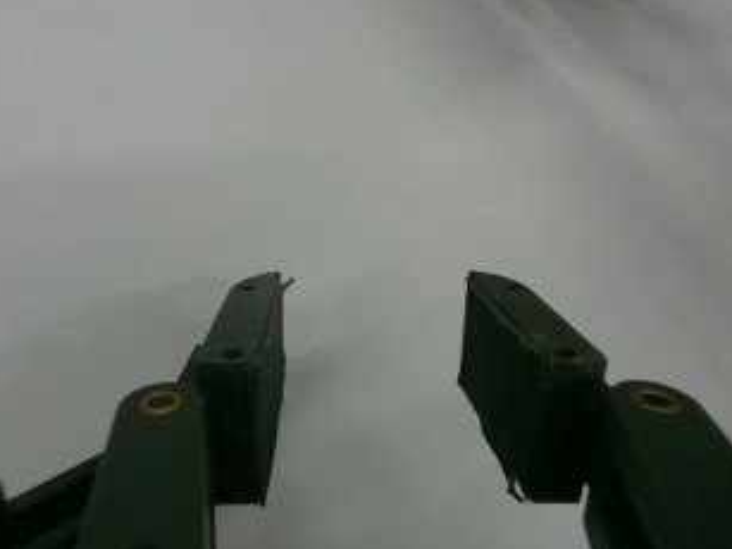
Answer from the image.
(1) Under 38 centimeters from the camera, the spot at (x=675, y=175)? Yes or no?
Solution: Yes.
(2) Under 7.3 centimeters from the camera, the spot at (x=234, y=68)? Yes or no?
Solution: No.
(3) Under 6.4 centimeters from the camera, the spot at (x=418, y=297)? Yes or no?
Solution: No.
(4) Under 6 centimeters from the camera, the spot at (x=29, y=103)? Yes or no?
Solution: No.
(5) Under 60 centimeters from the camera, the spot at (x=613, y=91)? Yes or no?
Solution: Yes.
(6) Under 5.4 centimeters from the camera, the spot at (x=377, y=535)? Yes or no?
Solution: No.
